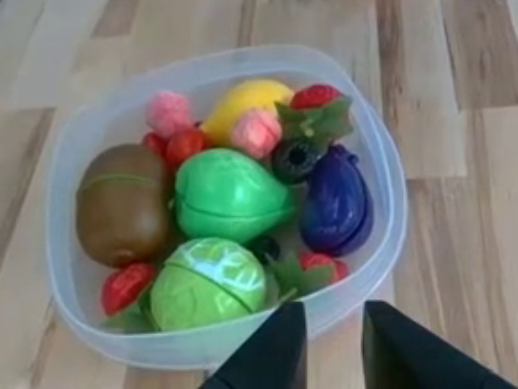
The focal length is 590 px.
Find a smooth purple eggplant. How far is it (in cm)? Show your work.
Pixel: (336, 222)
Edges: (336, 145), (336, 256)
Apparent size = 256 - 145 = 111 px
True size ~ 5.5 cm
Depth = focal length * true size / apparent size = 590 * 5.5 / 111 = 29.2 cm
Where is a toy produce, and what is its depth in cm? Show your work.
Pixel: (125, 222)
Edges: (124, 145), (124, 264)
Apparent size = 264 - 145 = 119 px
True size ~ 6.3 cm
Depth = focal length * true size / apparent size = 590 * 6.3 / 119 = 31.2 cm
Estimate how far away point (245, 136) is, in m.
0.290
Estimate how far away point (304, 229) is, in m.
0.283
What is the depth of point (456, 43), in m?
0.377
